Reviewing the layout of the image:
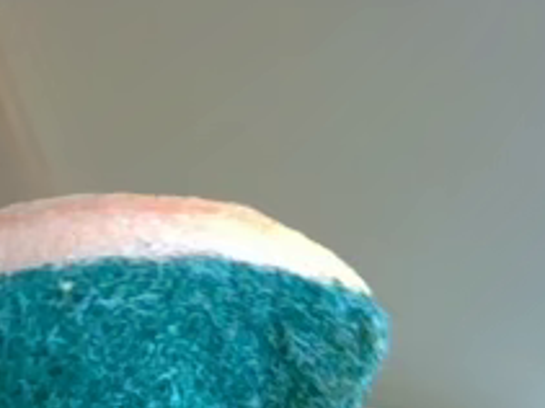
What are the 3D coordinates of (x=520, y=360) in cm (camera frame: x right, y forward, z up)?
(23.2, 84.3, -15.2)

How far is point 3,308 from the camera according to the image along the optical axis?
0.071 metres

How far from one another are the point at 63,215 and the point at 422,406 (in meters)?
0.908

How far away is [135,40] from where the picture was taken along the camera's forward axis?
0.563 metres

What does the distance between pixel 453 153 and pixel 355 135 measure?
7.0 centimetres

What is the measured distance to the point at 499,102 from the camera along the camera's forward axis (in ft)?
1.931

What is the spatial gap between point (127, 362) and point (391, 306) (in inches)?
28.65

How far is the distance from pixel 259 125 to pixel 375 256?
0.178m

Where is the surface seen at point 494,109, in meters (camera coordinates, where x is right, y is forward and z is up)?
(0.141, 0.595, 0.059)

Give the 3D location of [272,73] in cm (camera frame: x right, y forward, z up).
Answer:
(-0.3, 58.0, 8.5)

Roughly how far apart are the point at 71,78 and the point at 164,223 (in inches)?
21.16

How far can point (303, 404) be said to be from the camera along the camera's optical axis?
0.082 m

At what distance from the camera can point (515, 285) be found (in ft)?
2.458

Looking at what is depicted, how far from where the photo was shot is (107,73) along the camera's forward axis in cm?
58.6

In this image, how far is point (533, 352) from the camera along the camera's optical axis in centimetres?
82.9

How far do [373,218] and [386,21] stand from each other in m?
0.188

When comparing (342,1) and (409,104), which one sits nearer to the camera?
(342,1)

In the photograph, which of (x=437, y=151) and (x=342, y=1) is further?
(x=437, y=151)

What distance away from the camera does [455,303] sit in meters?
0.776

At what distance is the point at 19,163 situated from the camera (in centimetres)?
61.2
